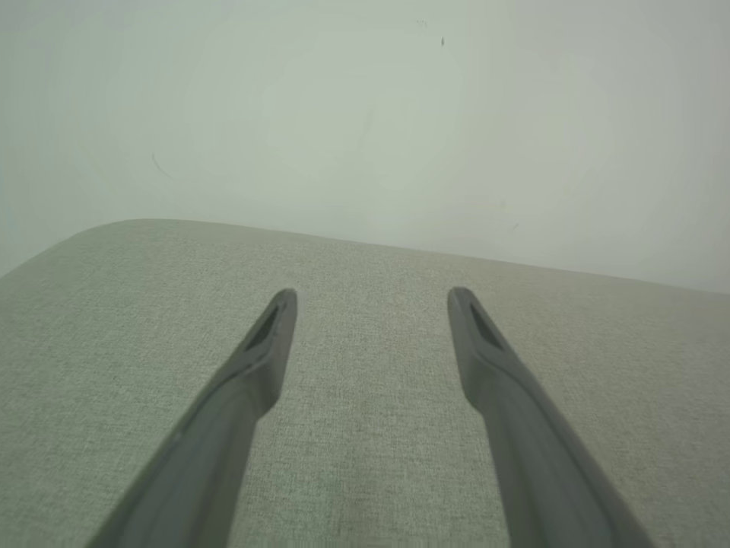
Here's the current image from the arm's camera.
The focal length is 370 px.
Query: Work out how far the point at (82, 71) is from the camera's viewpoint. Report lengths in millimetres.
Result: 510 millimetres
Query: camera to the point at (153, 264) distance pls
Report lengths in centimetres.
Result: 34.8 centimetres
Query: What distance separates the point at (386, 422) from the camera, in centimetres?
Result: 21.7 centimetres
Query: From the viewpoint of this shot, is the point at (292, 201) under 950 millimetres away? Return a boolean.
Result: true
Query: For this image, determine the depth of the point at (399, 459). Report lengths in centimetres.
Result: 19.9 centimetres
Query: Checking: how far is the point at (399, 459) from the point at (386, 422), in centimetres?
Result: 2.3 centimetres
